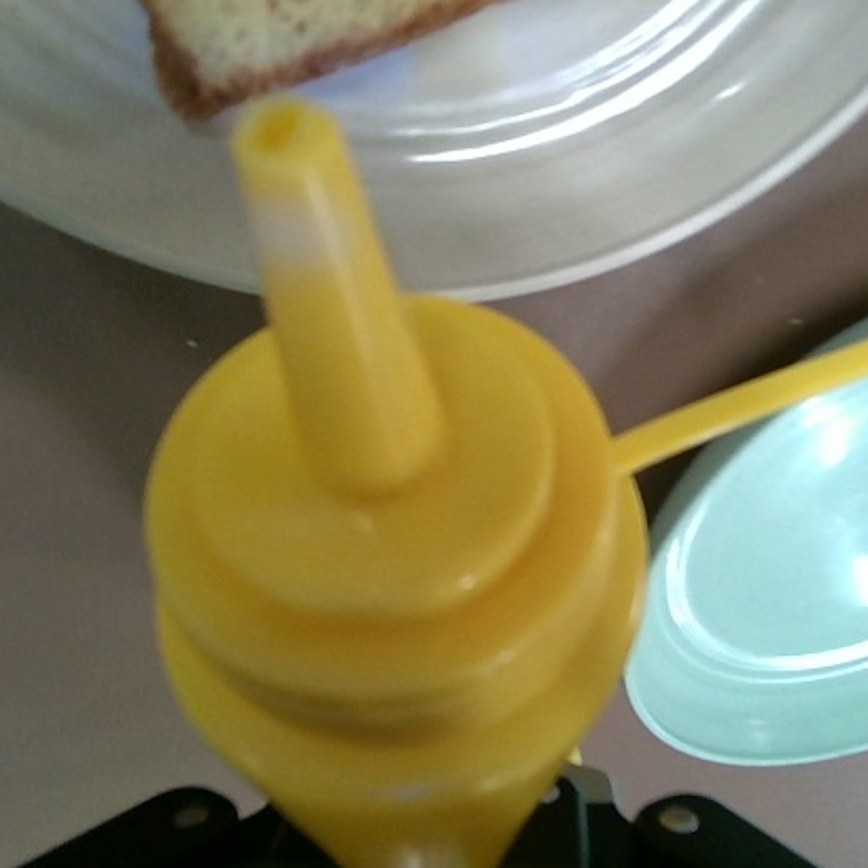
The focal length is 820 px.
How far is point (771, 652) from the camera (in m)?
0.282
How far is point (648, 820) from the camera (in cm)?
11.0
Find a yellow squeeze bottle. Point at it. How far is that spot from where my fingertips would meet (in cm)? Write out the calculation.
Where the fingertips would meet: pixel (465, 731), depth ~ 16.4 cm
Yellow squeeze bottle: pixel (397, 523), depth ~ 10.2 cm
Forward = object depth - fingertip depth = 10.2 - 16.4 = -6.2 cm
Right of the fingertips ~ -0.4 cm
Down from the fingertips ~ -4.8 cm
Distance = sqrt(forward**2 + right**2 + down**2) = sqrt((-6.2)**2 + (-0.4)**2 + (-4.8)**2) = 7.9 cm
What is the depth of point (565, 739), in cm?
11.5
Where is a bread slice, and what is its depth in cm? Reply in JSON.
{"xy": [262, 5], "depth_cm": 11.5}
